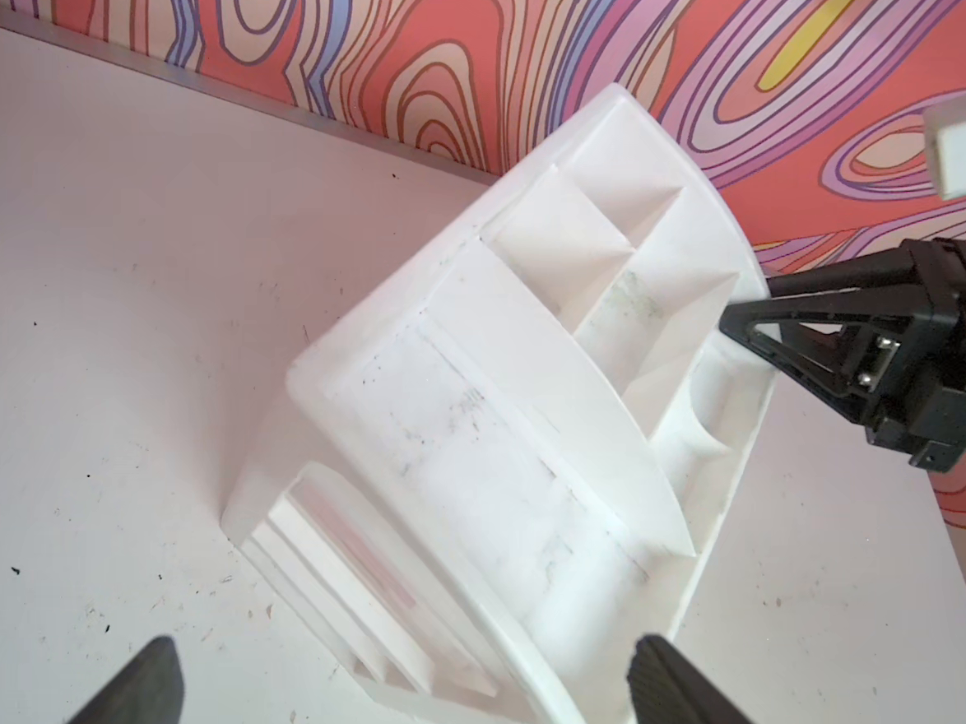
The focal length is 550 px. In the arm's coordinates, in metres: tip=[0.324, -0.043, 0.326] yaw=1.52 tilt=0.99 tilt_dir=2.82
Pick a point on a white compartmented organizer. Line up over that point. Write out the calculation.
White compartmented organizer: pixel (487, 484)
Where the gripper would land: (222, 659)
Offset right in the image: about 0.066 m
Offset up in the image: about 0.056 m
Image right, in the arm's axes = (cos(yaw), sin(yaw)) = (cos(1.52), sin(1.52)) = (0.051, 0.999)
Image up, in the arm's axes = (-sin(yaw), cos(yaw)) = (-0.999, 0.051)
Move = offset right * image right + offset up * image up = 0.066 * (0.051, 0.999) + 0.056 * (-0.999, 0.051) = (-0.053, 0.069) m
Target = tip + move = (0.324, -0.043) + (-0.053, 0.069) = (0.271, 0.026) m
Length of the move = sqrt((-0.053)^2 + 0.069^2) = 0.087 m
Already lined up (within 0.02 m)? 0.087 >= 0.02, so no
